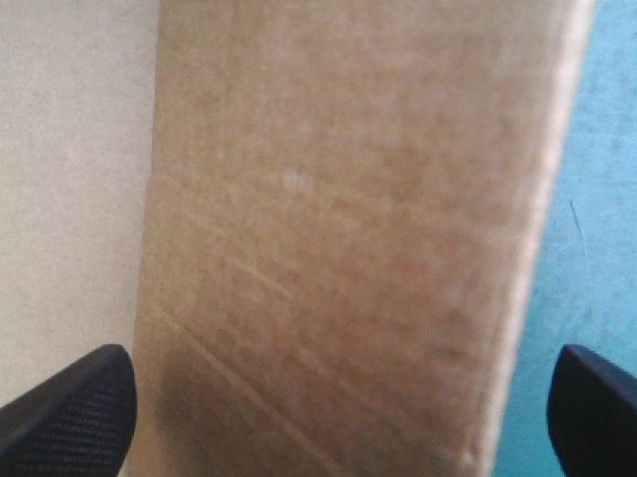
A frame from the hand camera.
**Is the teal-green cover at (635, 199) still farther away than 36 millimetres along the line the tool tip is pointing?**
Yes.

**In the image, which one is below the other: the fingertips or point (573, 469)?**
Point (573, 469).

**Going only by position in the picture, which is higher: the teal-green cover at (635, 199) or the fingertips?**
The teal-green cover at (635, 199).

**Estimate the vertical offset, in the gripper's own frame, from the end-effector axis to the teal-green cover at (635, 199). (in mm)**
Up by 28 millimetres.

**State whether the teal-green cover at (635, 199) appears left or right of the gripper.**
Right.

